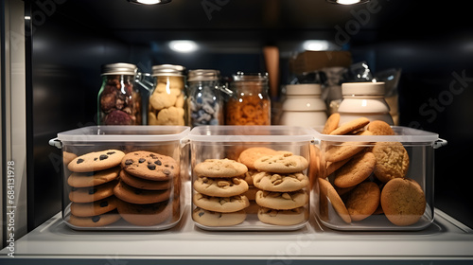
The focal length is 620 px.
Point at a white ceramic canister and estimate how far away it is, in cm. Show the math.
Position in the image: (363, 102)
Edge pixels: (343, 98), (388, 106)
Apparent size = √((388 − 343)² + (106 − 98)²) = 46 px
Real size ≈ 7.5 cm
Distance from the camera = focal length × real size / apparent size = 620 × 7.5 / 46 = 101.1 cm
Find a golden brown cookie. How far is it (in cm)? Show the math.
Position in the image: (219, 168)
Edge pixels: (194, 168), (247, 168)
Apparent size = 247 − 194 = 53 px
Real size ≈ 7.6 cm
Distance from the camera = focal length × real size / apparent size = 620 × 7.6 / 53 = 88.9 cm
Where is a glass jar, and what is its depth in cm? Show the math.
Position in the image: (119, 96)
Edge pixels: (118, 62), (119, 124)
Apparent size = √((119 − 118)² + (124 − 62)²) = 62 px
Real size ≈ 10.7 cm
Distance from the camera = focal length × real size / apparent size = 620 × 10.7 / 62 = 107.0 cm
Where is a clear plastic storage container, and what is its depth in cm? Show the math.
Position in the image: (123, 177)
Edge pixels: (63, 181), (187, 172)
Apparent size = √((187 − 63)² + (181 − 172)²) = 124 px
Real size ≈ 18.1 cm
Distance from the camera = focal length × real size / apparent size = 620 × 18.1 / 124 = 90.5 cm
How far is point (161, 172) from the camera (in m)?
0.896
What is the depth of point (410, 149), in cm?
92.8
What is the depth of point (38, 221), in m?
0.940
